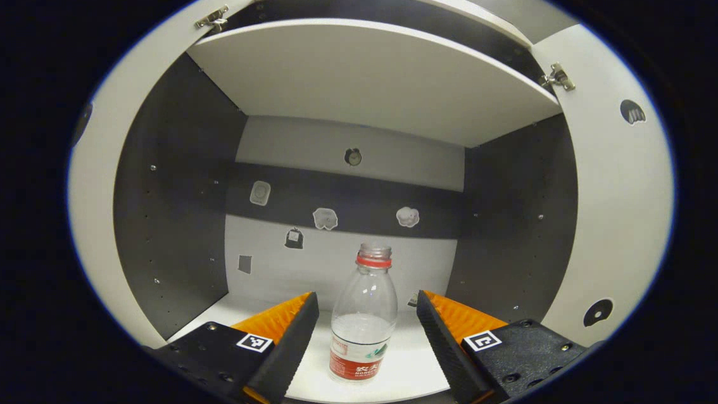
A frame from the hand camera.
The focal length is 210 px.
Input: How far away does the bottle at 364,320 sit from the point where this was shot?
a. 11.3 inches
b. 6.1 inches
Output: b.
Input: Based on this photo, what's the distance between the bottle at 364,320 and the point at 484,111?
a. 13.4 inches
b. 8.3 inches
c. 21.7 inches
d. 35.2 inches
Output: a.
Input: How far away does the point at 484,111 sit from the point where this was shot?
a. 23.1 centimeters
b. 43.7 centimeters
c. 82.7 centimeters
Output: a.
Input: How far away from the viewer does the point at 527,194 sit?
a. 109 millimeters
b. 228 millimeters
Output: b.
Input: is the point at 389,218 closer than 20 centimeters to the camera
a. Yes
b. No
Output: b.
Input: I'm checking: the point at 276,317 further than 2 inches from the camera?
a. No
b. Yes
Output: b.
